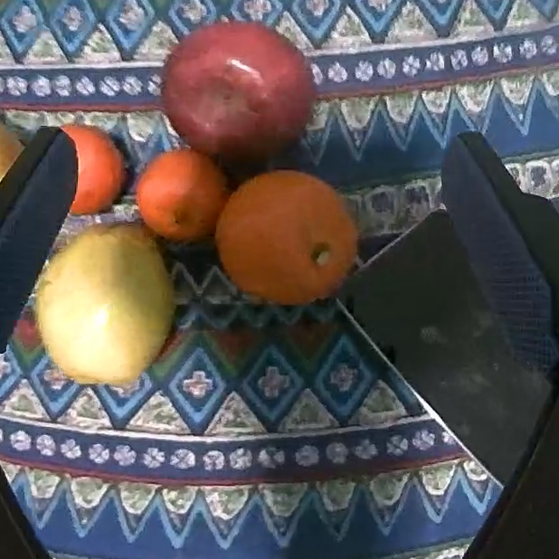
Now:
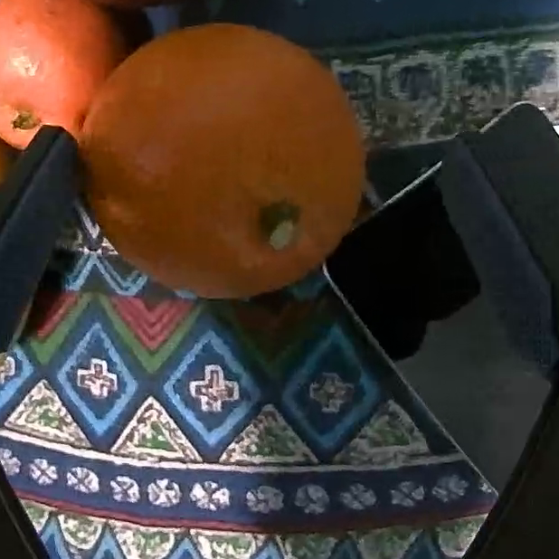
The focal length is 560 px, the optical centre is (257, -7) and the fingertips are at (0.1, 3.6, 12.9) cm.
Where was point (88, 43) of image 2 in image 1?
[215, 182]
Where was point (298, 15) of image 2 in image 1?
[316, 170]
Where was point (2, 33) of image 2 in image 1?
[163, 177]
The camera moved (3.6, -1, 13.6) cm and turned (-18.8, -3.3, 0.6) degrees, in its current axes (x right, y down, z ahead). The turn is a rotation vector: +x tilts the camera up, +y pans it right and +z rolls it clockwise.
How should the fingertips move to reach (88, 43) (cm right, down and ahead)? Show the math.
In image 1: (215, 182)
Lens distortion: small
Corrected for the turn = (215, 182) rotated by (18.8, 3.3, -0.6) degrees = (250, -8)
Parallax in x = 250 - 88 = 162 px
Pixels from centre = 250 - 257 = -7 px
Depth = (focal length * move right - pixels from centre * move ahead) / parallax = (560 * 3.6 - (-7) * 13.6) / 162 = (2016 - (-95.2)) / 162 = 2111.2 / 162 = 13.0 cm
Right of the camera = (x - centre x) * depth / focal length = (88 - 257) * 13.0 / 560 = -3.9 cm
Down from the camera = (y - centre y) * depth / focal length = (43 - (-7)) * 13.0 / 560 = 1.2 cm
From the fingertips = (right, down, depth) - fingertips = (-3.9, 1.2, 13.0) - (0.1, 3.6, 12.9) = (-4.0, -2.4, 0.1) cm
Is that point where the fingertips would close? no
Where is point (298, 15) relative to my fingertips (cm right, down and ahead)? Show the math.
In image 1: (316, 170)
Lens distortion: too large to triangulate
Depth: about 15.9 cm
Right of the camera = (x - centre x) * depth / focal length = (298 - 257) * 15.9 / 560 = 1.2 cm
Down from the camera = (y - centre y) * depth / focal length = (15 - (-7)) * 15.9 / 560 = 0.6 cm
From the fingertips = (right, down, depth) - fingertips = (1.2, 0.6, 15.9) - (0.1, 3.6, 12.9) = (1.1, -3.0, 3.0) cm
Is that point where the fingertips would close? no
